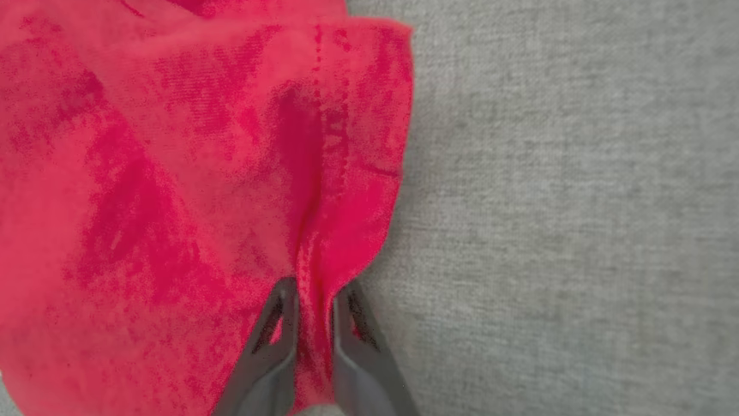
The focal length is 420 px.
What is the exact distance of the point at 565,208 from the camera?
0.093 metres

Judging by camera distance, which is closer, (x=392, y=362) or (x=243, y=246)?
(x=392, y=362)

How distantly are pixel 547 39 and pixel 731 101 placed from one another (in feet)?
0.121

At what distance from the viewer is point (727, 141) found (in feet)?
0.286

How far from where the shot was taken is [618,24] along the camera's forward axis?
0.101m

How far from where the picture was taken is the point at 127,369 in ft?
0.322

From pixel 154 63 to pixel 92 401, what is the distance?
3.44 inches

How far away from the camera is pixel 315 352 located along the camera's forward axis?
0.093 metres

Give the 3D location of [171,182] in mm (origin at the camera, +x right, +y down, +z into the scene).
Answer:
(-48, -7, 97)

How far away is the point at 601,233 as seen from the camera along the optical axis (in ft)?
0.294

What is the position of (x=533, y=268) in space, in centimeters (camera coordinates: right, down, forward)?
(3.3, 1.3, 9.2)

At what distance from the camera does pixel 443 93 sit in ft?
0.361

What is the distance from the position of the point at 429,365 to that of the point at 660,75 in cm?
7.6

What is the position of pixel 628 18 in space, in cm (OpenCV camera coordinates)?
(5.4, -4.0, 10.0)

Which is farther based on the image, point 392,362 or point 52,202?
point 52,202

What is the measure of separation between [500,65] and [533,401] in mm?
75

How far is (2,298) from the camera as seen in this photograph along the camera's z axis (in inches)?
3.95

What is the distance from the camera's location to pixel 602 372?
8.3 centimetres

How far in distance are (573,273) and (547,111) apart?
0.036 m

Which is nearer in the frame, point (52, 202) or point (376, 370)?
point (376, 370)

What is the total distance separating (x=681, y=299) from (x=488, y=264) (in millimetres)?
33
